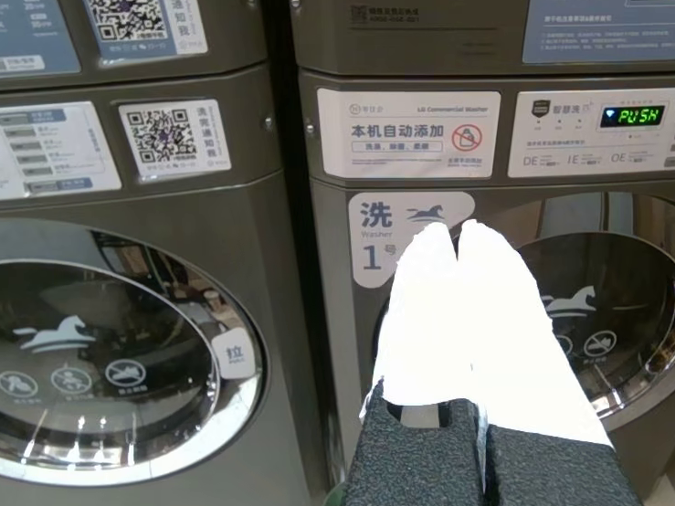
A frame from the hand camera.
pixel [550, 166] depth estimate: 64 centimetres
pixel [131, 100] depth (from camera): 62 centimetres
pixel [34, 122] z-depth: 62 centimetres
depth reading for pixel [427, 185]: 66 centimetres
